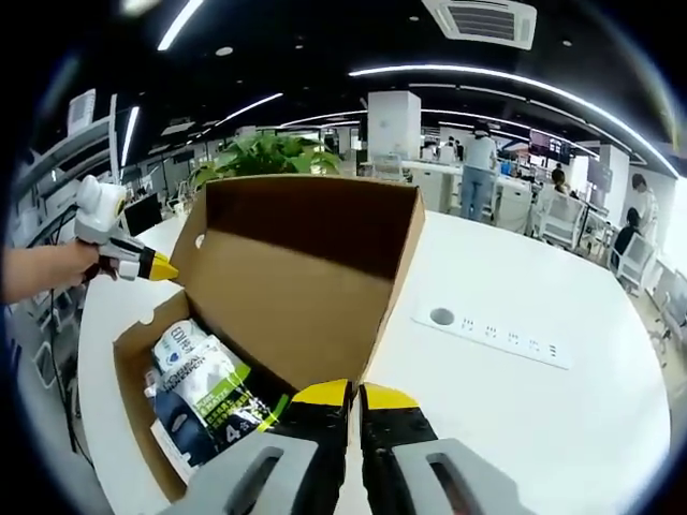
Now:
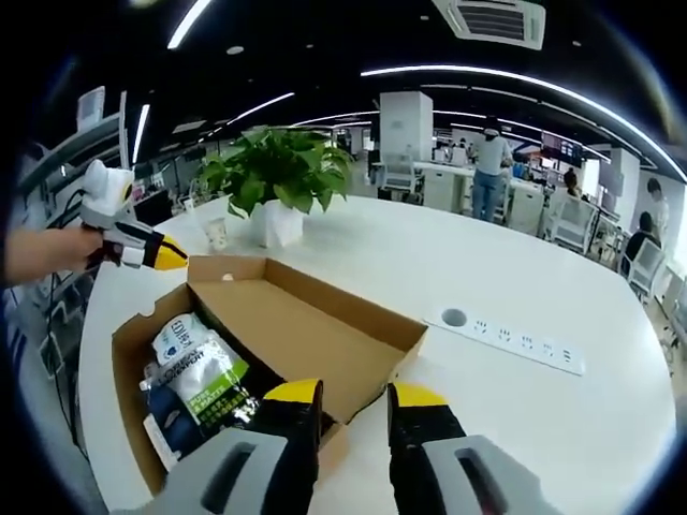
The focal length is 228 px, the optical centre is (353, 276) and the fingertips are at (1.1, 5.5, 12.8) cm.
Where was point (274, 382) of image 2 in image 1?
[276, 384]
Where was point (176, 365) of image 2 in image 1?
[180, 371]
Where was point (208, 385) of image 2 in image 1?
[212, 389]
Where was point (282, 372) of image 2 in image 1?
[283, 374]
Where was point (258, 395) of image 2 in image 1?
[261, 396]
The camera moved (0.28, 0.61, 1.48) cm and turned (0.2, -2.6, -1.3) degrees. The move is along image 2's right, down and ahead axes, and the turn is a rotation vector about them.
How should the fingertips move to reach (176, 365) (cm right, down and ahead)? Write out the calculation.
Same point in image 1: (180, 371)
Lens distortion: large, but it has little effect on this depth
Without the rotation = (180, 371) rotated by (-0.2, 2.6, 1.3) degrees = (194, 365)
Parallax in x = 194 - 176 = 18 px
Pixels from centre = 194 - 353 = -159 px
Depth = (focal length * move right - pixels from centre * move ahead) / parallax = (228 * 0.28 - (-159) * 1.48) / 18 = (63.84 - (-235.32)) / 18 = 299.16 / 18 = 16.6 cm
Right of the camera ≈ -18.0 cm
Down from the camera ≈ 9.1 cm
From the fingertips = (right, down, depth) - fingertips = (-18.0, 9.1, 16.6) - (1.1, 5.5, 12.8) = (-19.1, 3.6, 3.8) cm
Between the fingers? no
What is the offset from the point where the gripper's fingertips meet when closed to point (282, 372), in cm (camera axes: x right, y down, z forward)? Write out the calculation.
Same point in image 1: (283, 374)
Lens distortion: small
Without the rotation = (283, 374) rotated by (-0.2, 2.6, 1.3) degrees = (292, 372)
Parallax in x = 292 - 282 = 10 px
Pixels from centre = 292 - 353 = -61 px
Depth = (focal length * move right - pixels from centre * move ahead) / parallax = (228 * 0.28 - (-61) * 1.48) / 10 = (63.84 - (-90.28)) / 10 = 154.12 / 10 = 15.4 cm
Right of the camera ≈ -5.3 cm
Down from the camera ≈ 7.2 cm
From the fingertips = (right, down, depth) - fingertips = (-5.3, 7.2, 15.4) - (1.1, 5.5, 12.8) = (-6.4, 1.7, 2.6) cm
Between the fingers? no
